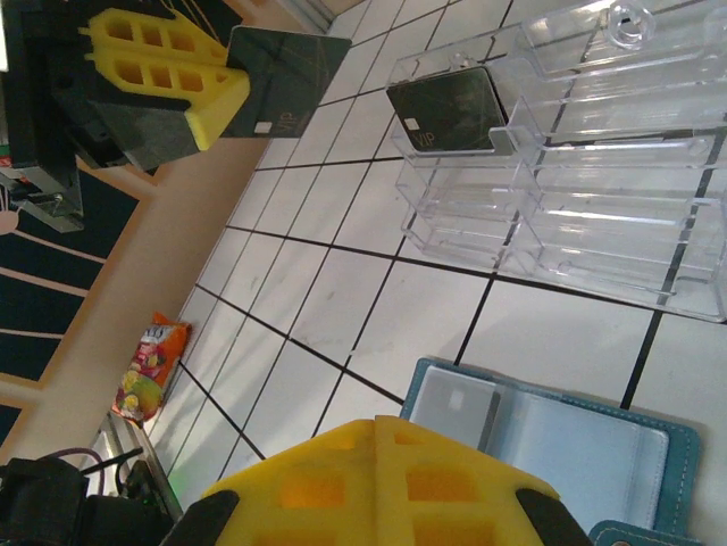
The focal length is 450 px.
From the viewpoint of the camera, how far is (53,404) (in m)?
0.663

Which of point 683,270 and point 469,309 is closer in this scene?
point 683,270

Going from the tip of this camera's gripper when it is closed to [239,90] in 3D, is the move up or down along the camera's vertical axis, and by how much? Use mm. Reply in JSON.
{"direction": "up", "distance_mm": 120}

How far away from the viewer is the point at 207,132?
0.202 metres

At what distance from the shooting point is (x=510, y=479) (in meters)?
0.065

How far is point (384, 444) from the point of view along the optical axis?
7.8 cm

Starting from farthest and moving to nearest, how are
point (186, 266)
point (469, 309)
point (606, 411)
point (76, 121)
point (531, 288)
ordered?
point (186, 266) → point (469, 309) → point (531, 288) → point (606, 411) → point (76, 121)

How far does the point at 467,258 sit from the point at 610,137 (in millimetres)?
116

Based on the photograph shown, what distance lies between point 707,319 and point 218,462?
40.6cm

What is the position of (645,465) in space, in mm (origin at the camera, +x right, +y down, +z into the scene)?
(119, 79, 188)

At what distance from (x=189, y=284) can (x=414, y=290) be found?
0.508 metres

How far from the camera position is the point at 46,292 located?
0.633 metres

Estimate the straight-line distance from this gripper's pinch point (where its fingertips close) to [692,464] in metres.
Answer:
0.161

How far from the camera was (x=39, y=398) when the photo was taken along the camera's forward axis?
65.1 centimetres

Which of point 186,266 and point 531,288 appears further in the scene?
point 186,266

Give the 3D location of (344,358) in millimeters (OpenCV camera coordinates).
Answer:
(-15, 66, 366)

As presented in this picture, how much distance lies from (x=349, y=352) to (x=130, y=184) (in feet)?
1.655

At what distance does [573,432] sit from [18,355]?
719mm

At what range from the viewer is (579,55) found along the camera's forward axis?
0.322m

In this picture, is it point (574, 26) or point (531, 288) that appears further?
point (574, 26)

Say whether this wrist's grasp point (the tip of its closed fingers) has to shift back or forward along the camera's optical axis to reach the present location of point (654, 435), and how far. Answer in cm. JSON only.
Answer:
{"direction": "forward", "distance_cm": 9.7}

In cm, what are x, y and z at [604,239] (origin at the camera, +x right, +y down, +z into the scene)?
(13.6, -2.2, 25.0)

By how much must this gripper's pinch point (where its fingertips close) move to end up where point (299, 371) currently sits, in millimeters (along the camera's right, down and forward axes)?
(-59, 49, 308)

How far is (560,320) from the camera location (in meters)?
0.249

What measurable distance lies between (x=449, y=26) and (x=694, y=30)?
0.845ft

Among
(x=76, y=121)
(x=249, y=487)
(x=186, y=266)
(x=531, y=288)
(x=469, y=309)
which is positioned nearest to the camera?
(x=249, y=487)

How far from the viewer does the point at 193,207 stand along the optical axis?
28.62 inches
